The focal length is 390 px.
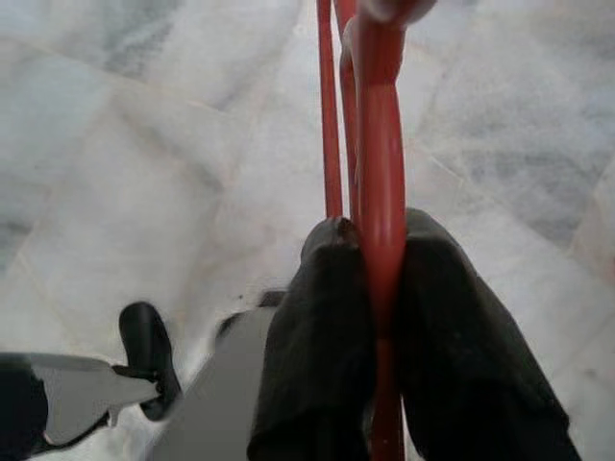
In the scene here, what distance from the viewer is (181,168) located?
2.083 ft

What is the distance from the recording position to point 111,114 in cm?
63.7

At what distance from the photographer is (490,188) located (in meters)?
0.65

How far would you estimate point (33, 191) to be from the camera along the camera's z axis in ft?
2.08

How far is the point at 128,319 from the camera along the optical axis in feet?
2.02

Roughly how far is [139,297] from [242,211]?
0.719 ft

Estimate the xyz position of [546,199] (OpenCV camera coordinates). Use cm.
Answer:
(40.9, -4.6, 65.4)

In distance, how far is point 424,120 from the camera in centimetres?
65.5

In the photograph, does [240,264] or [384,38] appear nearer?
[384,38]

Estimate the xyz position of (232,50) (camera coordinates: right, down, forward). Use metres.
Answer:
(-0.125, -0.294, 0.643)

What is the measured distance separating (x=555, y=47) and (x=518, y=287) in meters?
0.43

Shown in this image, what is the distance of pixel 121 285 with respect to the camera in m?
0.63

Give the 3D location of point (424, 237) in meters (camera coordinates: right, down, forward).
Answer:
(0.023, 0.002, 0.075)

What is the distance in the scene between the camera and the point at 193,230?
63.1 centimetres

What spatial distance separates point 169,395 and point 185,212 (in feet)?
0.90

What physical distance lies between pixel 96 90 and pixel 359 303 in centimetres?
72.0

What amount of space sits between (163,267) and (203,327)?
4.59 inches

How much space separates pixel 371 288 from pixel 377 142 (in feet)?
0.09

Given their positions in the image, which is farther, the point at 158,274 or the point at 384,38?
the point at 158,274

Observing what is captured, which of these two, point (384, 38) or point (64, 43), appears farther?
point (64, 43)

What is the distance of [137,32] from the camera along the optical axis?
25.25 inches
